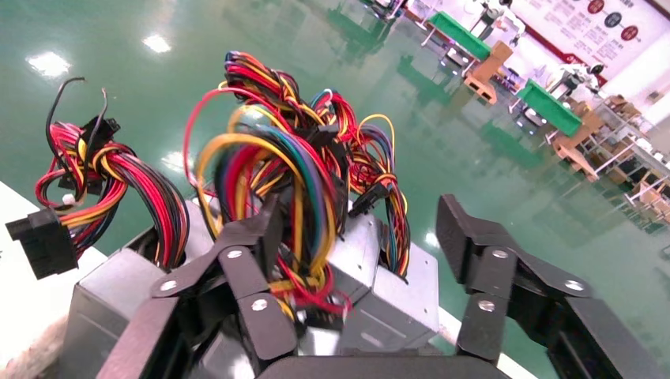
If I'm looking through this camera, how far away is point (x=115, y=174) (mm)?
208 mm
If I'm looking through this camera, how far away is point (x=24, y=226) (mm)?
178 mm
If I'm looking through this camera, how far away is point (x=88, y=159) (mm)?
202 mm
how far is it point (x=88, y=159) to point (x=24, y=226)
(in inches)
1.8 in
